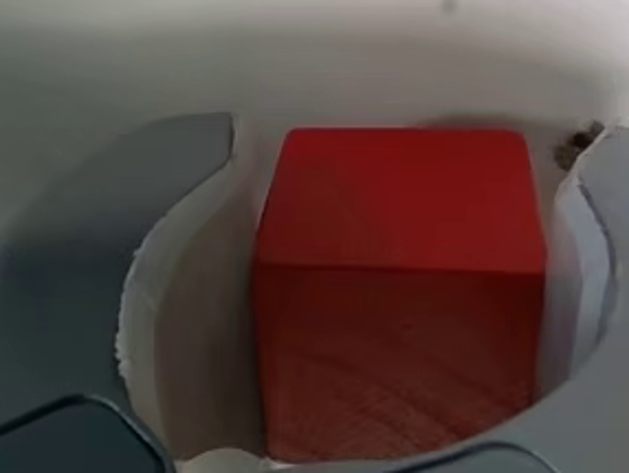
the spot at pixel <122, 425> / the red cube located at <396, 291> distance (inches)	2.0
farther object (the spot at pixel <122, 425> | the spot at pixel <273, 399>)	spot at pixel <273, 399>
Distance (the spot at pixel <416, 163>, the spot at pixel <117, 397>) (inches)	2.9
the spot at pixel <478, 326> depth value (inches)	4.5
